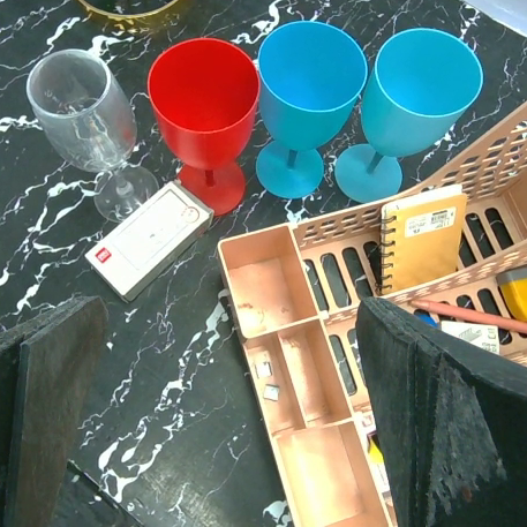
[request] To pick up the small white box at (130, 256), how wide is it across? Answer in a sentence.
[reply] The small white box at (130, 256) is approximately 6.1 centimetres in width.
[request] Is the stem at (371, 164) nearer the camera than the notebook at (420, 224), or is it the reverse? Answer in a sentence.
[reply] Comparing the stem at (371, 164) and the notebook at (420, 224), the smaller distance from the camera belongs to the notebook.
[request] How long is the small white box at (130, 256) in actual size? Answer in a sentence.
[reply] The actual length of the small white box at (130, 256) is close to 11.5 centimetres.
